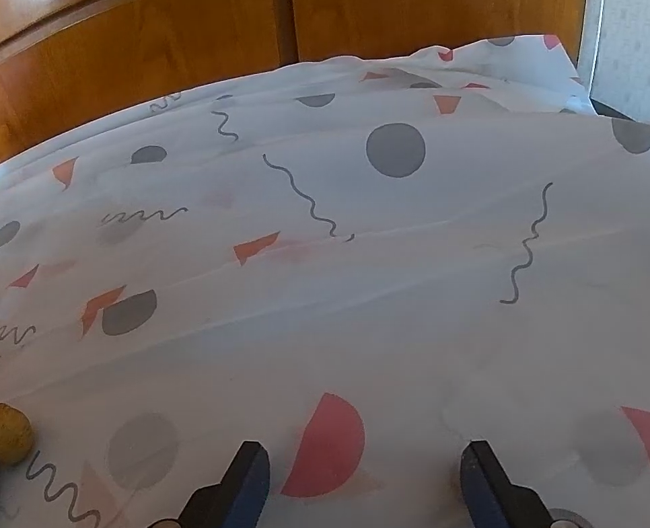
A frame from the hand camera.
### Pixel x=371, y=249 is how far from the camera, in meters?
About 0.190 m.

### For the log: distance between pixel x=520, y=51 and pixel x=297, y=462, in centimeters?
About 38.2 cm.

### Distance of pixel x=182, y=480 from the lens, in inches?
About 4.5 in.

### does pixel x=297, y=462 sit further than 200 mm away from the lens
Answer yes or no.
No.

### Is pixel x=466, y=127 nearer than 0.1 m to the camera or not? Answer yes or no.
No.

